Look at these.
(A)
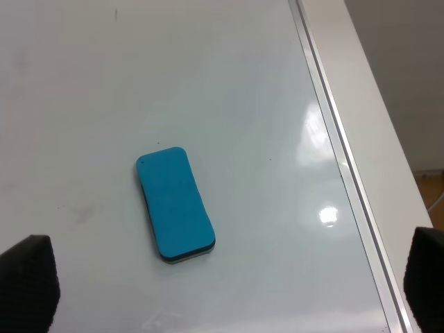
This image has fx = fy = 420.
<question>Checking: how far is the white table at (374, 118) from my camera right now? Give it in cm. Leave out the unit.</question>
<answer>50.4</answer>
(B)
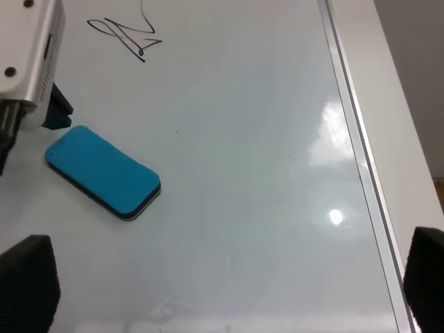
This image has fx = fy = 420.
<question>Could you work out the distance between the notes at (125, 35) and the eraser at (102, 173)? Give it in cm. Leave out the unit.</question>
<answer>22.3</answer>
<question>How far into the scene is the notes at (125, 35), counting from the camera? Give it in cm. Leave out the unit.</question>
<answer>53.3</answer>
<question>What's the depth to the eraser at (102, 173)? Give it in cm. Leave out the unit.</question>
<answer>39.2</answer>
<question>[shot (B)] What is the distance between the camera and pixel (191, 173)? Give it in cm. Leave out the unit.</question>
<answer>42.4</answer>
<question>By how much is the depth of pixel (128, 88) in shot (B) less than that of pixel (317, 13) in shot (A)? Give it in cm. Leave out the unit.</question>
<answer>13.6</answer>
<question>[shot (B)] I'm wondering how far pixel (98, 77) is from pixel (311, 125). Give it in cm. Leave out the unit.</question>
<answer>25.2</answer>
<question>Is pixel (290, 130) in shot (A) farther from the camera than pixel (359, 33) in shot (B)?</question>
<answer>No.</answer>
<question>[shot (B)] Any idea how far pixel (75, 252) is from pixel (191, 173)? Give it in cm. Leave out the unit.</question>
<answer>13.2</answer>
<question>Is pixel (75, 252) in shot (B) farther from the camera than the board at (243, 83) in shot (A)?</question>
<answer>No.</answer>
